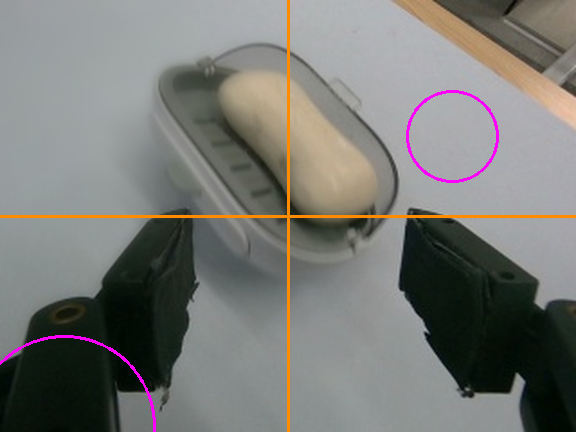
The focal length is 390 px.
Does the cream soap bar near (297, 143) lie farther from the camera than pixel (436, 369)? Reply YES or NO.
NO
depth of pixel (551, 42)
In this image, the depth of pixel (551, 42) is roughly 151.2 cm.
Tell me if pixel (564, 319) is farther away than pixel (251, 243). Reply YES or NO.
NO
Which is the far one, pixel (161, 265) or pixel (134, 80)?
When pixel (161, 265) and pixel (134, 80) are compared by camera distance, the farther is pixel (134, 80).
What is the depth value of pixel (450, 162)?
The image puts pixel (450, 162) at a depth of 25.9 cm.
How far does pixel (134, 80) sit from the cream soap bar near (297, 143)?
From the cream soap bar near (297, 143) to pixel (134, 80) it is 14.8 cm.
